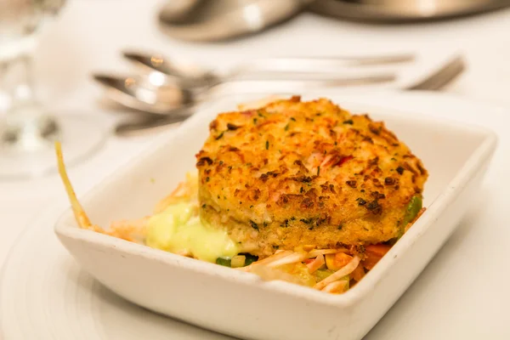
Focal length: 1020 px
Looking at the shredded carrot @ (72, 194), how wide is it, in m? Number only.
0.003

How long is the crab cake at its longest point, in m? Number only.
0.072

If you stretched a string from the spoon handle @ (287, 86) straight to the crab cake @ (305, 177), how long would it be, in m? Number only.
0.180

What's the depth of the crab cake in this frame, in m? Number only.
0.326

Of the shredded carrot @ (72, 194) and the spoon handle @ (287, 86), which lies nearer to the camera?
shredded carrot

